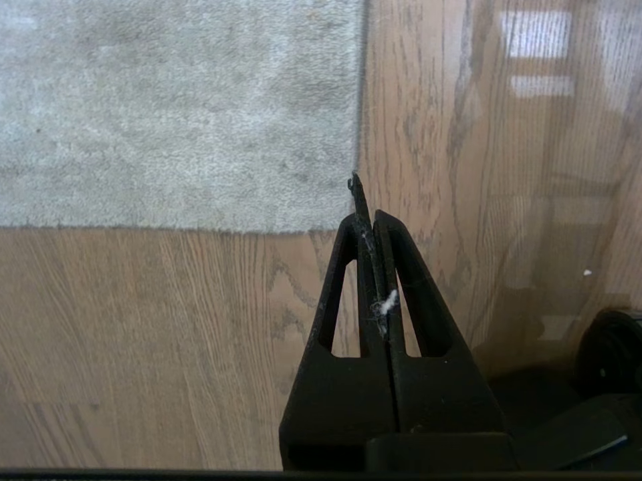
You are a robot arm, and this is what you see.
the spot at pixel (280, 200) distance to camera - 46.6 cm
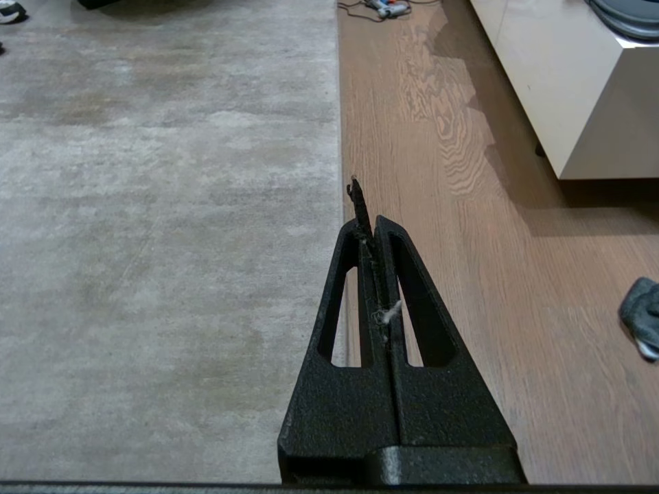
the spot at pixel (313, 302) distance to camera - 86.4 cm
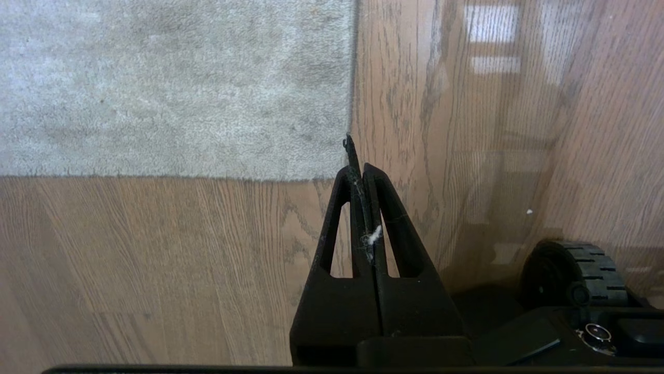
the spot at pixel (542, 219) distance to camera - 52.1 cm
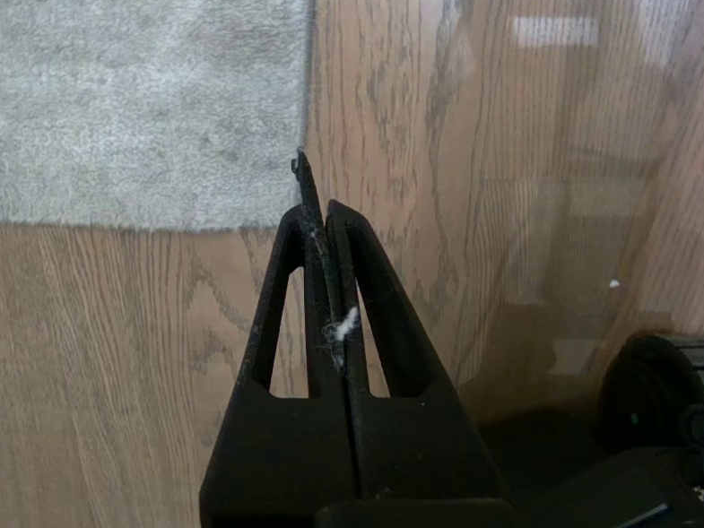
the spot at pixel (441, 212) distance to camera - 50.8 cm
